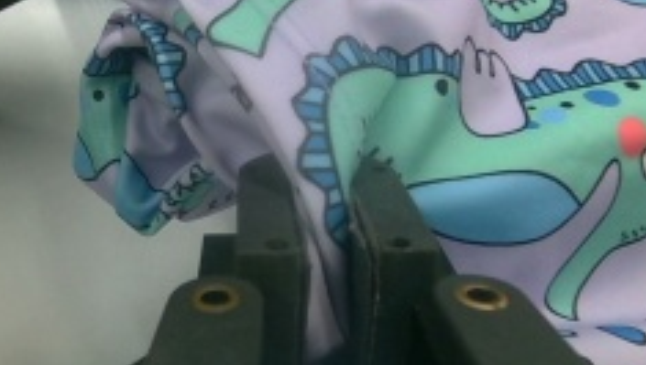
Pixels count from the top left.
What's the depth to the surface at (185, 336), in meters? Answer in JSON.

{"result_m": 0.063}

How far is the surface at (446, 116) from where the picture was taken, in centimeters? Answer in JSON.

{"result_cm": 11.9}

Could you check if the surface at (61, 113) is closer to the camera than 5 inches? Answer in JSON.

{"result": false}

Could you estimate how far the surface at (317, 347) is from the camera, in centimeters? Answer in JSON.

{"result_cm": 8.7}

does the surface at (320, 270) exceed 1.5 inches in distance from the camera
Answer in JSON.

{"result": true}

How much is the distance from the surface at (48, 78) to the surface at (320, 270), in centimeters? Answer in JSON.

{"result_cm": 25.0}

